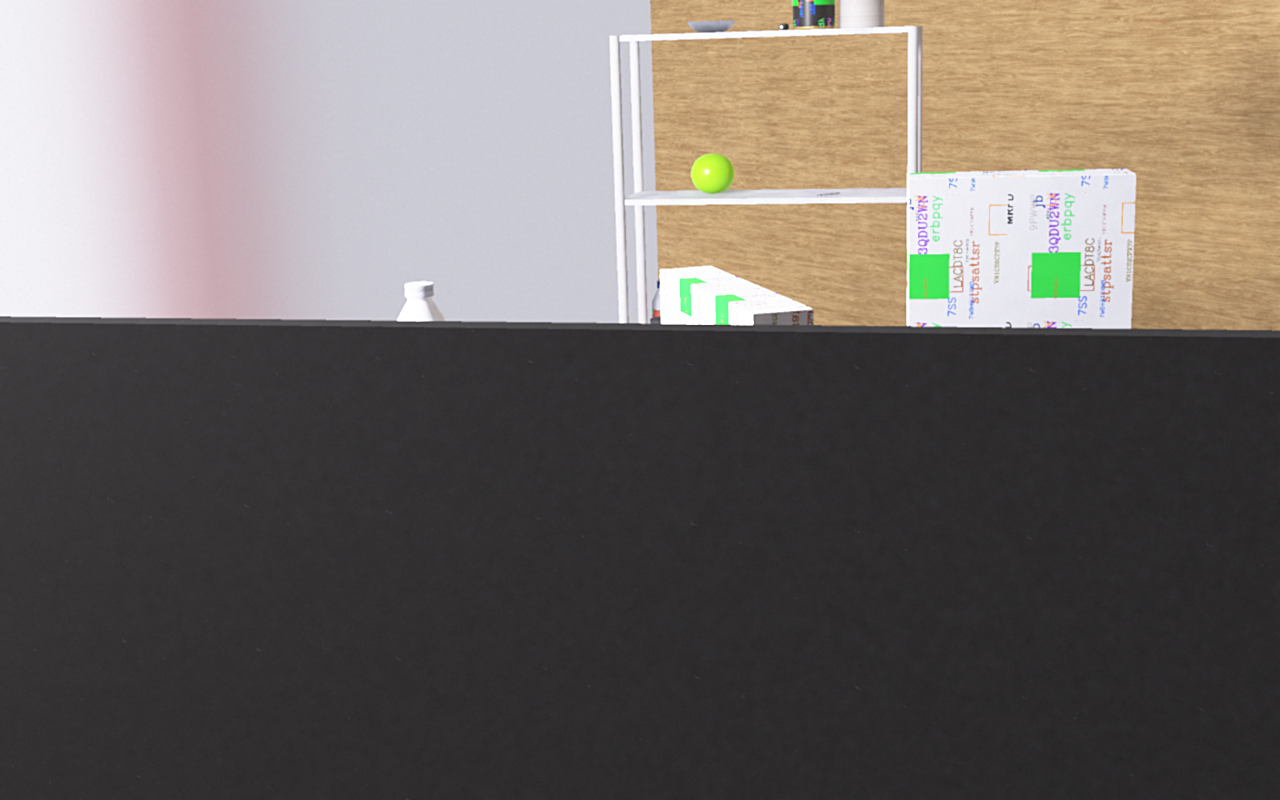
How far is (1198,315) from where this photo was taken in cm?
465.0

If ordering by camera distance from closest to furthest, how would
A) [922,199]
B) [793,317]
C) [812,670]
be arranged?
[812,670], [793,317], [922,199]

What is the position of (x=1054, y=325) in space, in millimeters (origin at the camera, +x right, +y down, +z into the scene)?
(380, -68, 1506)

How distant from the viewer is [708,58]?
643.1 centimetres

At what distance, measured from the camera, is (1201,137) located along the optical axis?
455.5cm

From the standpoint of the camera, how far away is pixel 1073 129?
194.30 inches

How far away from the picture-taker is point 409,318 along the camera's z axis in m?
1.743

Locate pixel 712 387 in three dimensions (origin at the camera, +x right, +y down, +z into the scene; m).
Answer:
(0.038, -0.007, 0.871)

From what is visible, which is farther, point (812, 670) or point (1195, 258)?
point (1195, 258)

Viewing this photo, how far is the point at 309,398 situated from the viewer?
3.046ft

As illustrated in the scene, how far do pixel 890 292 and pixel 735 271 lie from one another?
910mm

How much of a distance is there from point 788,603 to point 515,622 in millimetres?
157

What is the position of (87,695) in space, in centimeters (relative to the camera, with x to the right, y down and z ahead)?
(-33.9, 18.1, 100.9)

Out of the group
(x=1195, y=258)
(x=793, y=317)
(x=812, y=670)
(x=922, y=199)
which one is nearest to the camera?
(x=812, y=670)

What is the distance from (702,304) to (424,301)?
0.420m

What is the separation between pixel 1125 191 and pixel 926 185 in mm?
176

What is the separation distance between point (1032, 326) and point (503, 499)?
748 millimetres

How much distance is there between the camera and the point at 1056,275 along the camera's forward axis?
4.908 ft

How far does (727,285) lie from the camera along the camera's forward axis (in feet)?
4.771

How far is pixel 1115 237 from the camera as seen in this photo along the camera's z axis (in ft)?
4.861

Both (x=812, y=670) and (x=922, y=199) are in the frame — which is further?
(x=922, y=199)

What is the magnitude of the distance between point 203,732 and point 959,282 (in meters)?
0.819
